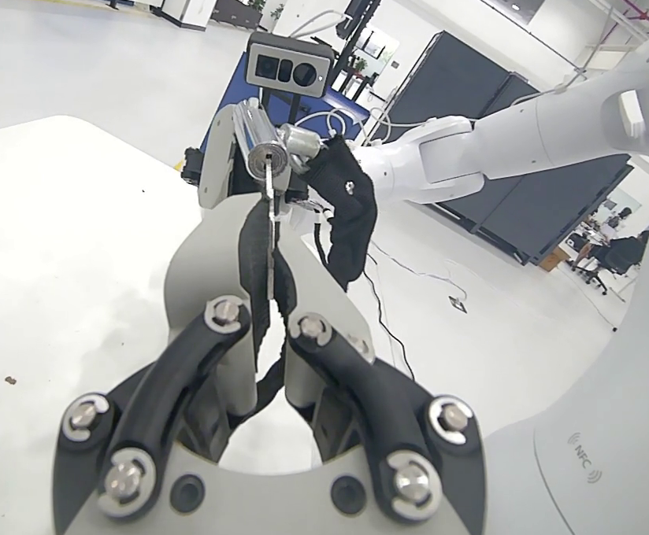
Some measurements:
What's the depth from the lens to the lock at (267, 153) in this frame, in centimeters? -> 16.3 cm
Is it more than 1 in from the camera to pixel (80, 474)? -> yep
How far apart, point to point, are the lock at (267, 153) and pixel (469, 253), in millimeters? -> 4152 mm
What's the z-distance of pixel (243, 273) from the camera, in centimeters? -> 10.7 cm
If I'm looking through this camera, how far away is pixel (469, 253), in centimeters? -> 403.9 cm
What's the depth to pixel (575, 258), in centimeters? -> 590.7 cm
